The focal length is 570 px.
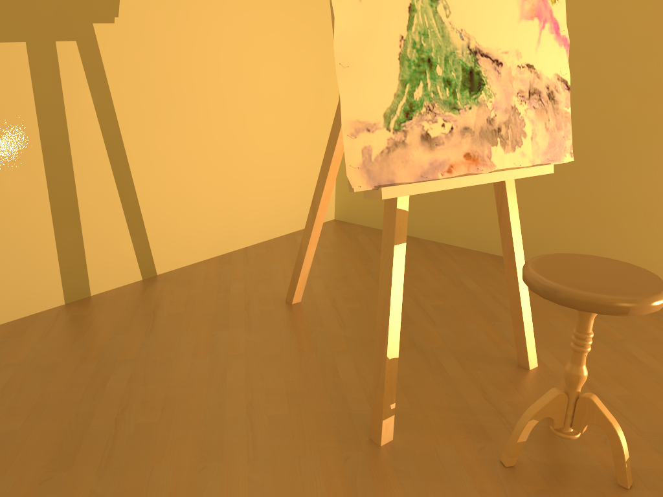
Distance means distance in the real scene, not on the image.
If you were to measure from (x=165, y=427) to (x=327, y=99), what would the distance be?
2546mm

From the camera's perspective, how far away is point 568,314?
102 inches

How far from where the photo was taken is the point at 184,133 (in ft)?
9.31

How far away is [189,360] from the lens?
81.7 inches

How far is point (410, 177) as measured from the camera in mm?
1536

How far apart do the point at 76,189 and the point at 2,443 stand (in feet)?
3.83

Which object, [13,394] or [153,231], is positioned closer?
[13,394]

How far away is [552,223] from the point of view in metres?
3.15

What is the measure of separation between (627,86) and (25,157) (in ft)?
8.93

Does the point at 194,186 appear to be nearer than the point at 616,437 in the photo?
No

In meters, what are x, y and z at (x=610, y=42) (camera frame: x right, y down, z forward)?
(1.36, -1.00, 2.79)

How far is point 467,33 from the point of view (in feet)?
5.46

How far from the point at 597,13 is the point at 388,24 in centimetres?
184

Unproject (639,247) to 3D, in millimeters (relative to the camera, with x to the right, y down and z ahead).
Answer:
(1566, -5, 2921)

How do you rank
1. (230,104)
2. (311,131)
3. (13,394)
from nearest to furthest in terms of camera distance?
1. (13,394)
2. (230,104)
3. (311,131)

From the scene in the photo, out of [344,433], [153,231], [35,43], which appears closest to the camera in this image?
[344,433]

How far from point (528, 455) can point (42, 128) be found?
210 cm

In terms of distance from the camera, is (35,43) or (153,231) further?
(153,231)

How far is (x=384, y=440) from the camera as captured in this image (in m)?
1.65

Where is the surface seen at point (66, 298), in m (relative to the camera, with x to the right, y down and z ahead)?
(-1.16, 0.22, 2.50)

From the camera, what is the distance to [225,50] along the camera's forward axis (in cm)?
293

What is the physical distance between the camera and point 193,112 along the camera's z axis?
2.85 meters

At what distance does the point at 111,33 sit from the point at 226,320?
1.30m
